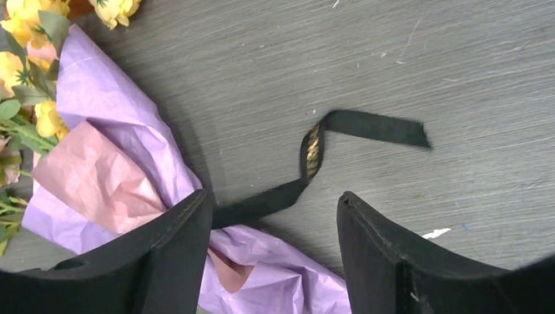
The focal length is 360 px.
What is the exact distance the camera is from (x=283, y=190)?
381 millimetres

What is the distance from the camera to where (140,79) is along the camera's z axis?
42.8 cm

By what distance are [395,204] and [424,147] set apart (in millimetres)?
61

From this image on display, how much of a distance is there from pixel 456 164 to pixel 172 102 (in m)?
0.31

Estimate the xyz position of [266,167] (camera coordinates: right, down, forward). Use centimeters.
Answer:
(-1.1, 1.1, 38.6)

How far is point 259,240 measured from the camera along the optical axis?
35.4cm

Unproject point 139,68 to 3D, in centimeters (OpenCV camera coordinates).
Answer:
(-16.4, -10.6, 42.8)

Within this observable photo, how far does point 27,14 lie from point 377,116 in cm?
36.7

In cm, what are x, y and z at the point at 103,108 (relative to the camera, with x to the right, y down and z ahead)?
(-17.1, -4.8, 35.4)

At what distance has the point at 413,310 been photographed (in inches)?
2.58

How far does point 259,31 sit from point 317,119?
0.377 feet

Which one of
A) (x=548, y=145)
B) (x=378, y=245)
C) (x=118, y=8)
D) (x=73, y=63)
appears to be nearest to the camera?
(x=378, y=245)

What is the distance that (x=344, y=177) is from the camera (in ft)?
1.19

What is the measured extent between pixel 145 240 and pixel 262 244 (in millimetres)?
270

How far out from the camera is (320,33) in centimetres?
36.6

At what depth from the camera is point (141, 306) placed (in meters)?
0.07

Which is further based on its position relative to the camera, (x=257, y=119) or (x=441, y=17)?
(x=257, y=119)

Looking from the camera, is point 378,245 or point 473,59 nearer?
point 378,245

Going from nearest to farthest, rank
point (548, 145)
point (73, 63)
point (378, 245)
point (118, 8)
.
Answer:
point (378, 245), point (548, 145), point (73, 63), point (118, 8)

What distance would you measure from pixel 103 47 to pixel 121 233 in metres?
0.24

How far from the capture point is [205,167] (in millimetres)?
407

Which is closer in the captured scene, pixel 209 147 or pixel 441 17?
pixel 441 17

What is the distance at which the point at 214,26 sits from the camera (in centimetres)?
40.0
